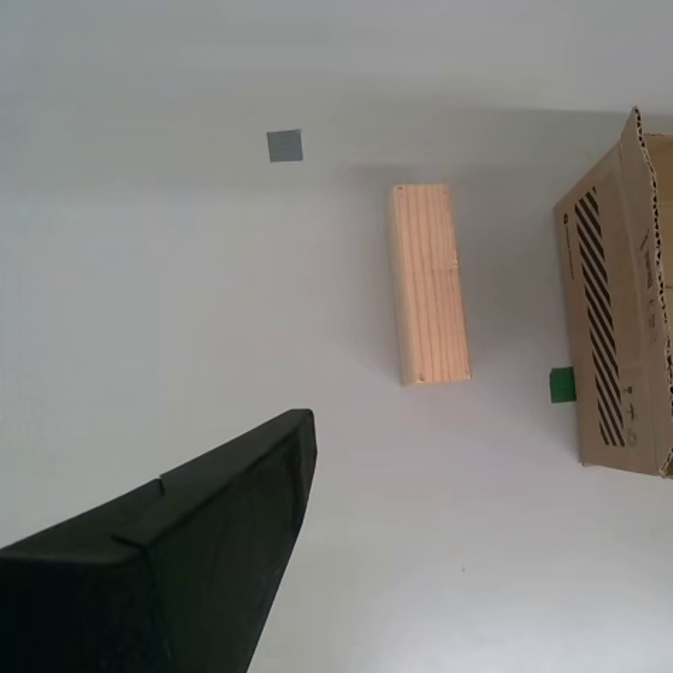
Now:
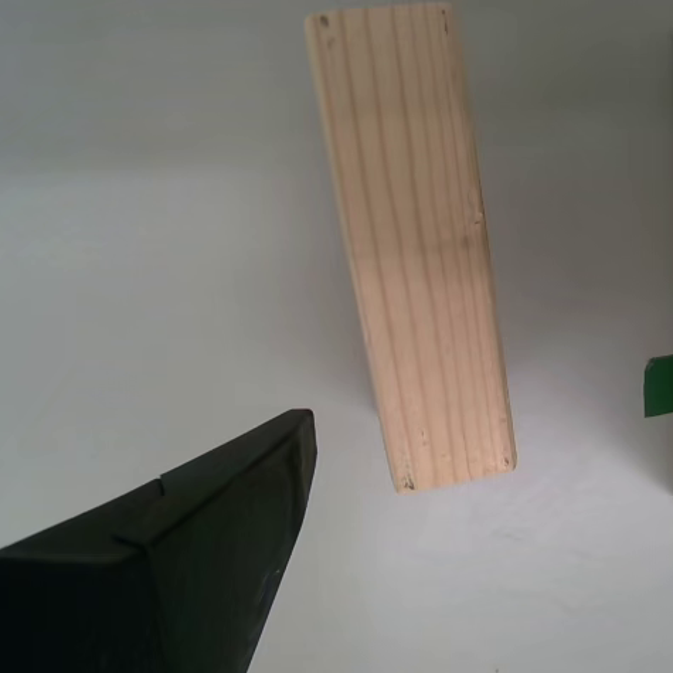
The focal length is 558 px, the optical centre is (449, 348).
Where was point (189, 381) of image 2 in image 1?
[303, 356]
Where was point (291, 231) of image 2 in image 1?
[365, 285]
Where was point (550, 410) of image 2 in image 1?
[496, 392]
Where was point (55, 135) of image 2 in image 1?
[263, 235]
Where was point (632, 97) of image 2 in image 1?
[533, 235]
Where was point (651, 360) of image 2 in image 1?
[552, 369]
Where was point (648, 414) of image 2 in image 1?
[553, 401]
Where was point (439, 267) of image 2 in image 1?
[439, 281]
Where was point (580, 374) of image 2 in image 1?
[512, 373]
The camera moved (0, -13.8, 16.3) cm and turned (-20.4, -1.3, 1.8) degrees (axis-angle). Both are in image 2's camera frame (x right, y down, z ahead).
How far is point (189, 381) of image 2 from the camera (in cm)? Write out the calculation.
In image 1: (303, 356)
Lens distortion: small
With the camera's turn undone = (303, 356) rotated by (20.4, 1.3, -1.8) degrees = (305, 155)
Disparity in y = 155 - 381 = -226 px
Pixels from centre = 155 - 348 = -193 px
Depth = (focal length × move down - pixels from centre × move ahead) / disparity = (558 × (-13.8) - (-193) × 16.3) / (-226) = (-7700.4 - (-3145.9)) / (-226) = -4554.5 / (-226) = 20.2 cm
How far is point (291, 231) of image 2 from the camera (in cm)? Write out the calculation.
In image 1: (365, 285)
Lens distortion: small
With the camera's turn undone = (365, 285) rotated by (20.4, 1.3, -1.8) degrees = (364, 69)
Disparity in y = 69 - 231 = -162 px
Pixels from centre = 69 - 348 = -279 px
Depth = (focal length × move down - pixels from centre × move ahead) / disparity = (558 × (-13.8) - (-279) × 16.3) / (-162) = (-7700.4 - (-4547.7)) / (-162) = -3152.7 / (-162) = 19.5 cm
